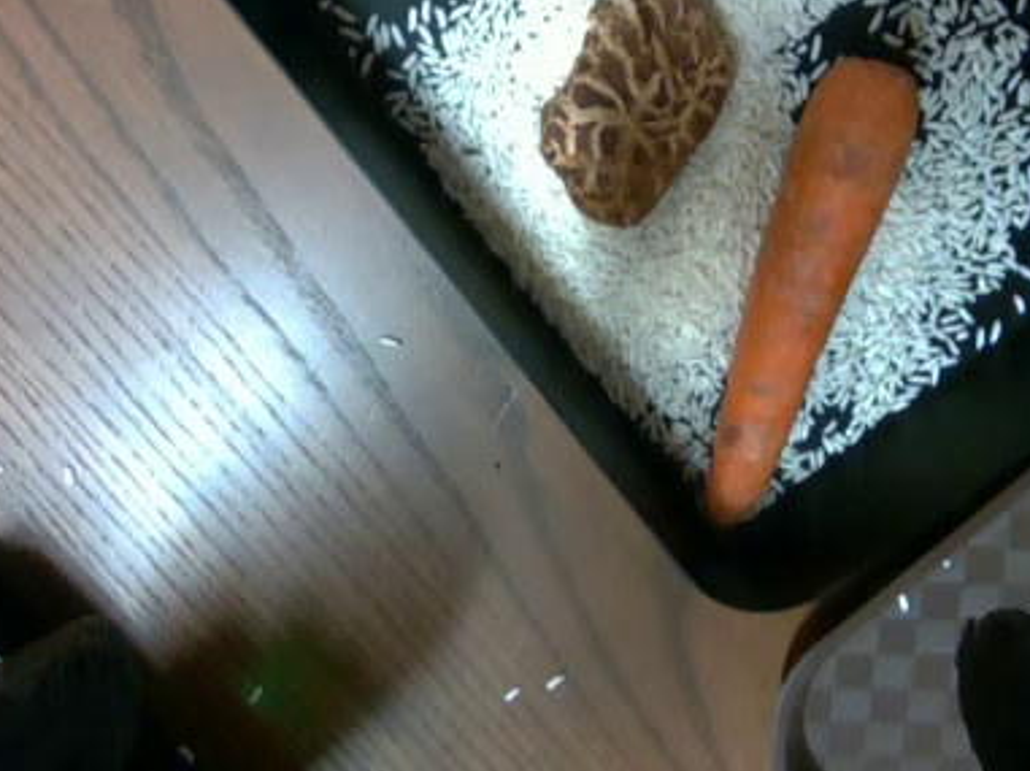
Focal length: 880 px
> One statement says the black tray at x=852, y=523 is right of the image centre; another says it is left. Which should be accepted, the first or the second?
the first
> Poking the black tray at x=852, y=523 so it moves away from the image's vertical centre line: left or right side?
left
